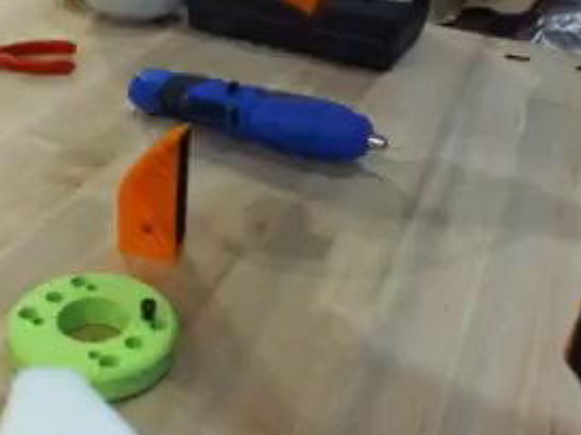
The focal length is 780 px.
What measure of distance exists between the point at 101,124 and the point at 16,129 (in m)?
0.070

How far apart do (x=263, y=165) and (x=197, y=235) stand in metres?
0.117

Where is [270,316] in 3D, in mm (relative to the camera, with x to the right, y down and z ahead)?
(-12, 59, 455)

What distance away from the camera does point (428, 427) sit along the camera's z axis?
1.295ft

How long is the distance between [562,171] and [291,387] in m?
0.366

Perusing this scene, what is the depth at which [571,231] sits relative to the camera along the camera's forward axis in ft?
1.924

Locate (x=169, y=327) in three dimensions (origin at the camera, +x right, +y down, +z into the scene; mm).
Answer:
(-63, 58, 401)

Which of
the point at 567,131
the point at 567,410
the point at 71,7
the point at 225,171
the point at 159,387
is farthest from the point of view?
the point at 71,7

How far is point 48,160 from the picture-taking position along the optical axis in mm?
582

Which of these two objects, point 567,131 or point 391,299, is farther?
point 567,131

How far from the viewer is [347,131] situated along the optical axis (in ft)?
1.979

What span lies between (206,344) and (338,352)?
74 millimetres

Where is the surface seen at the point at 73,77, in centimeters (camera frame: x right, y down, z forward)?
(-20.3, -13.1, 72.5)

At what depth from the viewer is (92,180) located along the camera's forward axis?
0.565 meters

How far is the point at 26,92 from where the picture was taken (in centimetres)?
68.5

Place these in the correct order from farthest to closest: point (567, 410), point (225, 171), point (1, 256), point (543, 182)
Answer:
point (543, 182)
point (225, 171)
point (1, 256)
point (567, 410)

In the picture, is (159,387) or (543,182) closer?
(159,387)

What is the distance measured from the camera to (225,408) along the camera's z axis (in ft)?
1.263

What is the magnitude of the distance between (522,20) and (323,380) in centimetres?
123.4

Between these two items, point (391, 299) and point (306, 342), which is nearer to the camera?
point (306, 342)

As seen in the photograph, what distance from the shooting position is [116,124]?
65.0cm

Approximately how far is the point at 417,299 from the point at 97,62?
43.3 cm

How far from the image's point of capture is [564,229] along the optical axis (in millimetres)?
585
